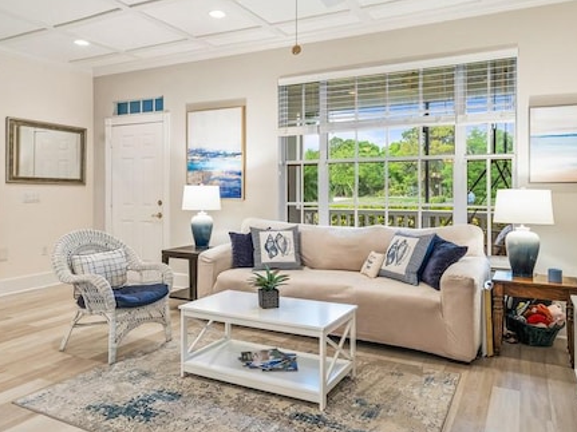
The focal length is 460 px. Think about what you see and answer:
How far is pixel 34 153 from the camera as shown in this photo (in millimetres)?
5169

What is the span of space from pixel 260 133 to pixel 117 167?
6.86 ft

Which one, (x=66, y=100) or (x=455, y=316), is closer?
(x=455, y=316)

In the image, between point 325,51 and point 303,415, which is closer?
point 303,415

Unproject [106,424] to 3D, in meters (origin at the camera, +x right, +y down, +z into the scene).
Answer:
(-0.88, 1.01, 2.28)

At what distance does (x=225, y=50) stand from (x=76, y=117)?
2.20 m

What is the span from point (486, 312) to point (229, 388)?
179 centimetres

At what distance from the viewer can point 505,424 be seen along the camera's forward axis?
2.31 metres

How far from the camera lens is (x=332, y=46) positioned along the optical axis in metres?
4.38

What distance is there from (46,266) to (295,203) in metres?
3.02

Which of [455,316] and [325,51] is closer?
[455,316]

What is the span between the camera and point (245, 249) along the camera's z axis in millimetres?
4140

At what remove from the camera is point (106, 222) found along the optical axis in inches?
228

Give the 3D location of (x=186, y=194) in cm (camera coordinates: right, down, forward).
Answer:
(-104, -22, 465)

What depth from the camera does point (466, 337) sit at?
300 centimetres

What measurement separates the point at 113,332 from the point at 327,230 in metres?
1.98

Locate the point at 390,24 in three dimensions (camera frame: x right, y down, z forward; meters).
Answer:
(0.91, -1.73, 4.04)

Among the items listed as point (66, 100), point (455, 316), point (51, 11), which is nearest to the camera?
point (455, 316)

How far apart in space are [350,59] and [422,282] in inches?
86.6

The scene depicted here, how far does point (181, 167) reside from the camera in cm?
529

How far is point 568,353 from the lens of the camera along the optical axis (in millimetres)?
3188

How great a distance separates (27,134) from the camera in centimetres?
508

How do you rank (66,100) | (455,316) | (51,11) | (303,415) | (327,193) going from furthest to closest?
(66,100), (327,193), (51,11), (455,316), (303,415)
